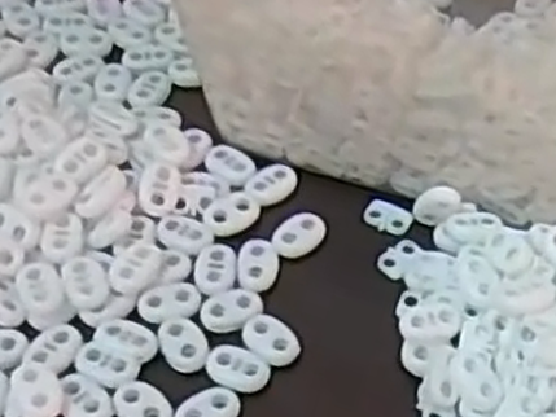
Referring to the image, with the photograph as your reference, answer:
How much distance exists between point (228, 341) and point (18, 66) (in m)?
0.169

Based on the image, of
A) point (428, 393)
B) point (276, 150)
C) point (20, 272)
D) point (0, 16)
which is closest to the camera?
point (428, 393)

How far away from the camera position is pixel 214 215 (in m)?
0.405

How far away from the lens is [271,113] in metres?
0.409

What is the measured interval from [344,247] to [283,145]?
54 millimetres

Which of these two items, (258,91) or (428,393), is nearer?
(428,393)

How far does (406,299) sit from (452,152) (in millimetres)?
58

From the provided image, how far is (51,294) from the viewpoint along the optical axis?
0.375m

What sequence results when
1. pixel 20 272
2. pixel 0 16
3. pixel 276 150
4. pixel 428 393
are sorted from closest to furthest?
pixel 428 393
pixel 20 272
pixel 276 150
pixel 0 16

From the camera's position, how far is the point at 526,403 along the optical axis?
335 mm

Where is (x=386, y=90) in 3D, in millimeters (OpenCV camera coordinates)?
(39, -42, 367)

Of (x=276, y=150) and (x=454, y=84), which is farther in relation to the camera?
(x=276, y=150)

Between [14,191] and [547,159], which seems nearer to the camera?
[547,159]

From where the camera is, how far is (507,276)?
0.369 m

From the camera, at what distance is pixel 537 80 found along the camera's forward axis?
0.356m

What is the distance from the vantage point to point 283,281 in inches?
15.22

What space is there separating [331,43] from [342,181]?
0.072 metres

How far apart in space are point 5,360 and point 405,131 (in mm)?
165

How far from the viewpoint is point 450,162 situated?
0.385m

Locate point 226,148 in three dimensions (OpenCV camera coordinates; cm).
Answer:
(-2.1, -2.5, 43.2)

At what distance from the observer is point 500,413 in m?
0.337

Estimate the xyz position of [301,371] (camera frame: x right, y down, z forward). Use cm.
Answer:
(0.8, 5.8, 36.0)

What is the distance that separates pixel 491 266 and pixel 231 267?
3.85 inches
